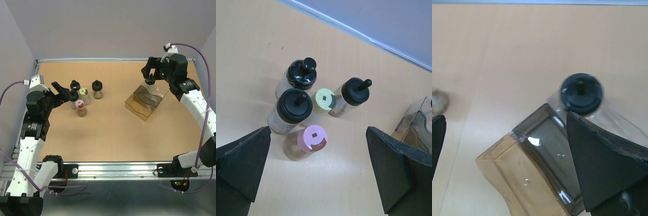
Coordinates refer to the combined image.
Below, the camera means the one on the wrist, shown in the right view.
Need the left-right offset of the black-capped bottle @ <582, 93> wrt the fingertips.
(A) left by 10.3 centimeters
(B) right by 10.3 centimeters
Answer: (B) right by 10.3 centimeters
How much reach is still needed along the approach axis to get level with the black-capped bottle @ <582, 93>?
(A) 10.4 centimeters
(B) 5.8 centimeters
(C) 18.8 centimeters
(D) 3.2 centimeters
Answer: (A) 10.4 centimeters
